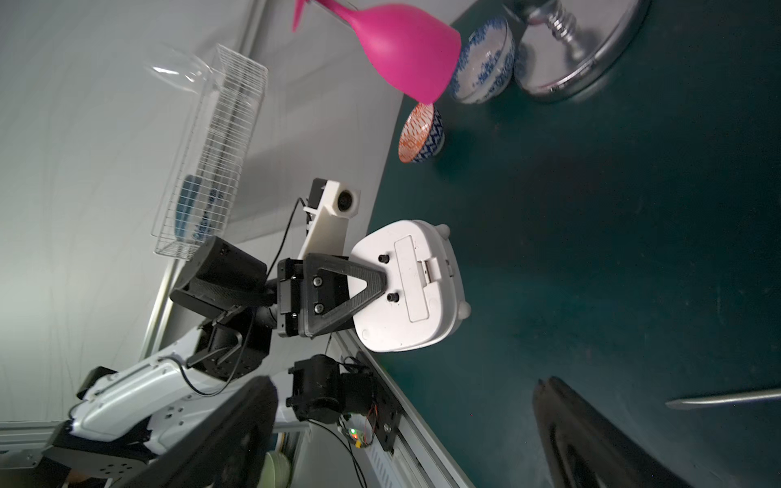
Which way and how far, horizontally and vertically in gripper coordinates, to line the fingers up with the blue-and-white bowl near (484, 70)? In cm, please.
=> You'd move 12.3 centimetres right and 11.5 centimetres up.
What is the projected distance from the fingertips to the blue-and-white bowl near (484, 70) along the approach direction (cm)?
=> About 39.2 centimetres.
